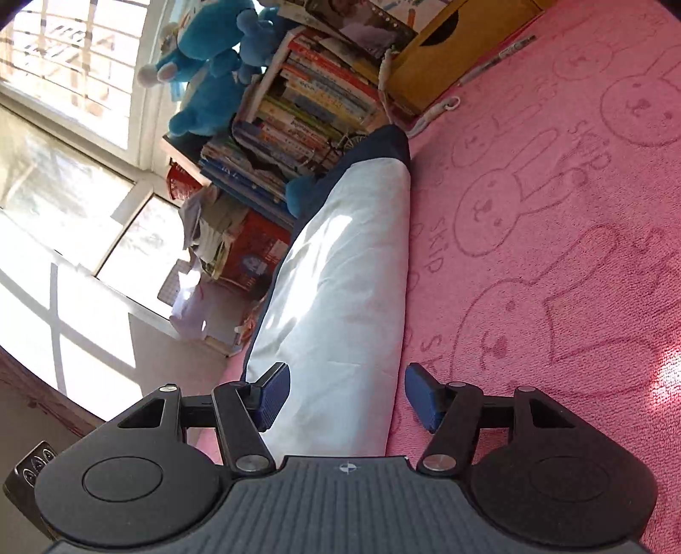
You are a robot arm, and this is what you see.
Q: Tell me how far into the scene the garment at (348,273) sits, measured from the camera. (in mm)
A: 223 millimeters
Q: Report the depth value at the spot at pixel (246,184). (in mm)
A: 598 millimeters
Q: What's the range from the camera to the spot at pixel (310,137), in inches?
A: 20 inches
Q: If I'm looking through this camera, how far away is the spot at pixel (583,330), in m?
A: 0.10 meters
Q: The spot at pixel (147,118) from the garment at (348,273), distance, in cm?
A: 92 centimeters
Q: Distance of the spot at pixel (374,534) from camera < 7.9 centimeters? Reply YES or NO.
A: YES
